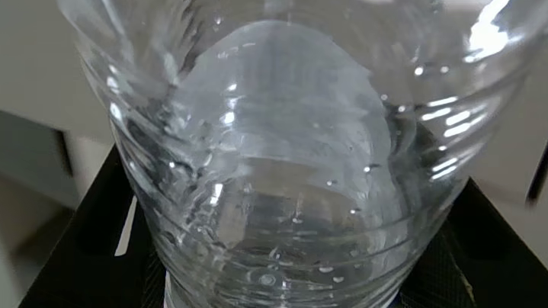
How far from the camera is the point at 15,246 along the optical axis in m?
0.885

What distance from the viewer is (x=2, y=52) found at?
1.136ft

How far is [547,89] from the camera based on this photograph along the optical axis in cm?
20.3

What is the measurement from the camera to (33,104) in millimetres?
365

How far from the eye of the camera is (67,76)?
1.081 ft

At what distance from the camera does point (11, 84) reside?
0.363 m

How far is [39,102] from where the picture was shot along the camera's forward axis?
1.182ft

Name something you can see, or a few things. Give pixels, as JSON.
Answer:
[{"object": "bottle", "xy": [277, 79]}]

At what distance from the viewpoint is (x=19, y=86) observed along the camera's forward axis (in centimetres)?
36.1
